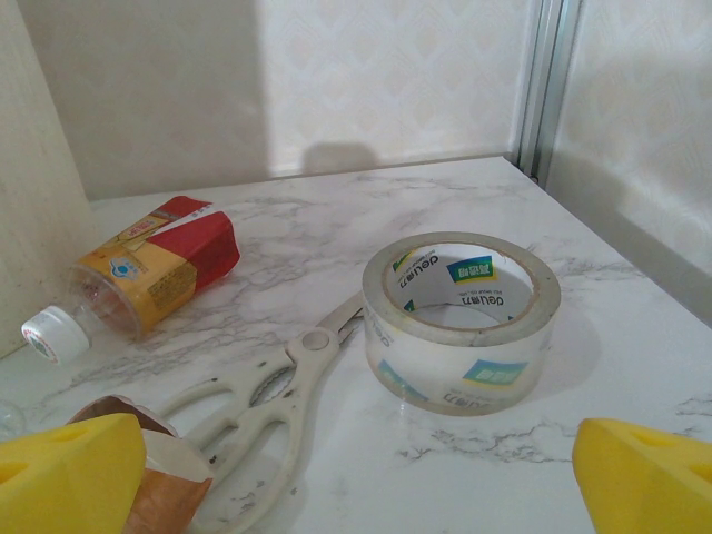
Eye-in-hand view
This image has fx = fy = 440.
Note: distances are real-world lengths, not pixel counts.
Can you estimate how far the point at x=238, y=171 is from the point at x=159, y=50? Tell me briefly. Close to 5.2 in.
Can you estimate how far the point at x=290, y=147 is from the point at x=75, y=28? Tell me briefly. Close to 8.4 in.
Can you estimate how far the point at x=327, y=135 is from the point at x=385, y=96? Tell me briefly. Close to 2.9 in.
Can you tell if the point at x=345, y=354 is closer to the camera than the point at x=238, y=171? Yes
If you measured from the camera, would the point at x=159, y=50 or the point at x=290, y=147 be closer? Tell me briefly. Should be the point at x=159, y=50.
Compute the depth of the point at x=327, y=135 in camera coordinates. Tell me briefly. Estimated at 18.5 in.
